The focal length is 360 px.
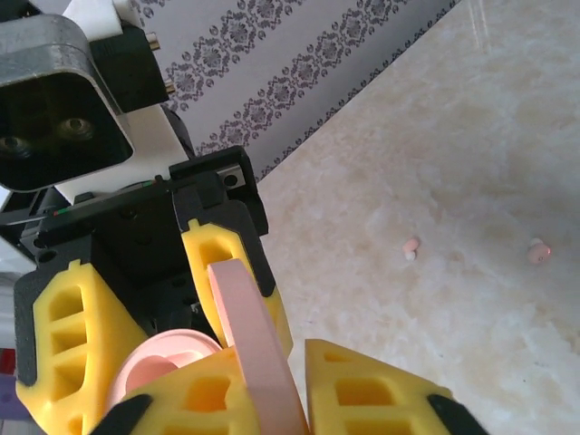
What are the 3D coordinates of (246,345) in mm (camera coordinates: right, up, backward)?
(-8, -24, -68)

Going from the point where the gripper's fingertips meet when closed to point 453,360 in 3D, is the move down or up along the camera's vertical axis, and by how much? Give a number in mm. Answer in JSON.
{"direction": "down", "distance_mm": 103}

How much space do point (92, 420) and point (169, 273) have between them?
0.238ft

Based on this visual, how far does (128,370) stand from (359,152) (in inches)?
20.76

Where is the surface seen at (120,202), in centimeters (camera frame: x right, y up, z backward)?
(-6.6, 0.7, -13.7)

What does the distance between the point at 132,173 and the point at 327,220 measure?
409 millimetres

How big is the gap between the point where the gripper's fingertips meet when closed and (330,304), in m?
0.38

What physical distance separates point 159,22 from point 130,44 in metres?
0.51

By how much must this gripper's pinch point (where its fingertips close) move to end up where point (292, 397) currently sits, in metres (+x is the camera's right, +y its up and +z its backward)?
(0.000, 0.004, 0.031)

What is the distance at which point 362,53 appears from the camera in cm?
70.0

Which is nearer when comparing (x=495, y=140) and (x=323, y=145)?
(x=495, y=140)

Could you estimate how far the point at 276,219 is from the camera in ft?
1.97

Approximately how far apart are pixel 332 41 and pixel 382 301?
49.2 centimetres

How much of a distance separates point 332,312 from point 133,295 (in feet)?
1.09

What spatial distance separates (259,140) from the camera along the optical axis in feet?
2.33

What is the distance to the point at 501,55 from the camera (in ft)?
1.73

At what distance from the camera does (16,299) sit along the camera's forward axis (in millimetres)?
116

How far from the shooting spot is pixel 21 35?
9.0 centimetres

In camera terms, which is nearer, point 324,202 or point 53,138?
point 53,138

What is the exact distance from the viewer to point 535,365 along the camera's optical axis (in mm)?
315

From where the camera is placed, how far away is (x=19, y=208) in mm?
222

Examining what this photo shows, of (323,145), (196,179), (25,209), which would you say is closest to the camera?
(196,179)

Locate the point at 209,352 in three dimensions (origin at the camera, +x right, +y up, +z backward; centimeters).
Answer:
(-2.3, -3.7, -10.2)

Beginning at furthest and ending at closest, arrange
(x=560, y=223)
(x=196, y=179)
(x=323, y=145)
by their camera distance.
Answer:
(x=323, y=145), (x=560, y=223), (x=196, y=179)

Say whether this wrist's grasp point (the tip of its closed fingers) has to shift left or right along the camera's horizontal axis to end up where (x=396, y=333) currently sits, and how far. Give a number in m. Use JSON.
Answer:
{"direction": "right", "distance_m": 0.118}

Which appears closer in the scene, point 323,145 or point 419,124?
point 419,124

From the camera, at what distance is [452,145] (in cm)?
48.8
